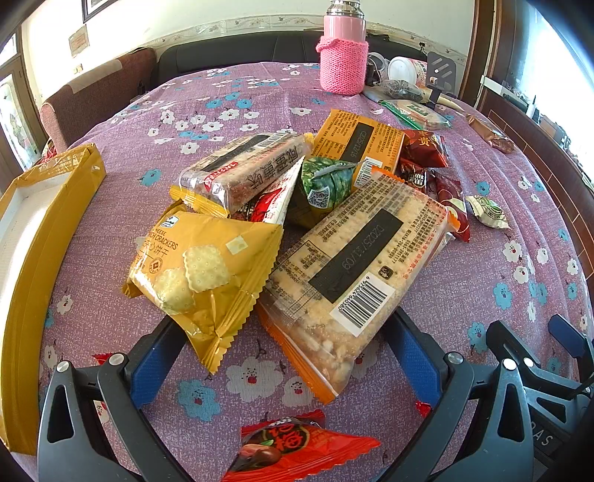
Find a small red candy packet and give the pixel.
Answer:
[297, 449]

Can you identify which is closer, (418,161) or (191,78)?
(418,161)

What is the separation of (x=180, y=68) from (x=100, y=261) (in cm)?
154.0

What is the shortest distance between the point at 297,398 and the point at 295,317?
4.1 centimetres

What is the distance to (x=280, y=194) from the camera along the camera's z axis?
11.3 centimetres

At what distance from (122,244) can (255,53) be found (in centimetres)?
140.3

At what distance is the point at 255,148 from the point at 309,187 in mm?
65

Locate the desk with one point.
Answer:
(483, 267)

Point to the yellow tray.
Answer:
(48, 237)

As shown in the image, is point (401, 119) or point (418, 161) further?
point (401, 119)

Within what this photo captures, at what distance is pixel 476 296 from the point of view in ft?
0.364

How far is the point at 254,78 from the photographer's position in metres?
0.383

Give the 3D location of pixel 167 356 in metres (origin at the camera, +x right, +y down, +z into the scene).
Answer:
(-0.052, 0.049, 0.081)

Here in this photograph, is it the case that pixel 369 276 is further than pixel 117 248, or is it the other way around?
pixel 117 248

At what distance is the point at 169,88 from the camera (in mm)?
393

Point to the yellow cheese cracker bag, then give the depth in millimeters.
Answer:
[201,274], 83 millimeters

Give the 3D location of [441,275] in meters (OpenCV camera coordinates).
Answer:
(0.101, 0.021, 0.122)

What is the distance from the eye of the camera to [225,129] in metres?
0.227

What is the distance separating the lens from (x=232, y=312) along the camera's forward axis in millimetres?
83

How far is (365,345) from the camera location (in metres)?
0.080

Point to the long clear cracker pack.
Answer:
(356,267)

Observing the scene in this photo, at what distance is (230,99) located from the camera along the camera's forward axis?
0.252 m
